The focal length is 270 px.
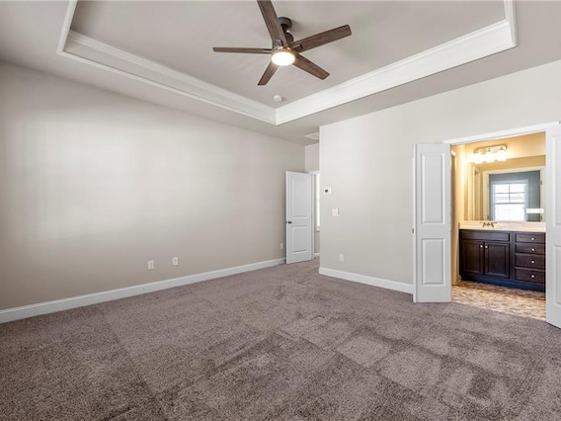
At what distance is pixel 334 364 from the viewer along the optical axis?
218 centimetres

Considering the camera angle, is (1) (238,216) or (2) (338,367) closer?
(2) (338,367)

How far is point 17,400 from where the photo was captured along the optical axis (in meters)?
1.84

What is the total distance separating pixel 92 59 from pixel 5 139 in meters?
1.32

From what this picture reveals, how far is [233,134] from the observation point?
207 inches

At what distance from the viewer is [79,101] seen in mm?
3547

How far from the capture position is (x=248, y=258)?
18.2ft

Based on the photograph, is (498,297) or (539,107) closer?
(539,107)

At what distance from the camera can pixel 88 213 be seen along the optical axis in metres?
3.63

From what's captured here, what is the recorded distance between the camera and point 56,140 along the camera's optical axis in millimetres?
3398

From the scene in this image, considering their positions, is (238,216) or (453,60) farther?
(238,216)

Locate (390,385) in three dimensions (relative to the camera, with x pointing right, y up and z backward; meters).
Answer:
(0.78, -1.24, -1.90)

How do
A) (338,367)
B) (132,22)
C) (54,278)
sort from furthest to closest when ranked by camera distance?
(54,278), (132,22), (338,367)

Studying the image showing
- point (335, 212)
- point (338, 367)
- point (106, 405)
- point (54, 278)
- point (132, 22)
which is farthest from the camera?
point (335, 212)

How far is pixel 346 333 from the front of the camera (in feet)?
8.85

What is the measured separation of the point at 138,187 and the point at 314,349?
131 inches

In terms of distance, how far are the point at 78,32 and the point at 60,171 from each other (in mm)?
1617

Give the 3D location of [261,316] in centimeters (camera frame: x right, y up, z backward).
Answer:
(-22, -123, -315)

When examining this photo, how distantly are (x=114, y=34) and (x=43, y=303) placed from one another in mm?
3189

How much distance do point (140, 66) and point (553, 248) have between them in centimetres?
518

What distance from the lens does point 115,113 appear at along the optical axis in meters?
3.85

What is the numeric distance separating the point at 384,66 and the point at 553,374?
3.48 meters

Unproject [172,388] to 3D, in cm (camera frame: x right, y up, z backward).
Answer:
(-76, -125, -192)
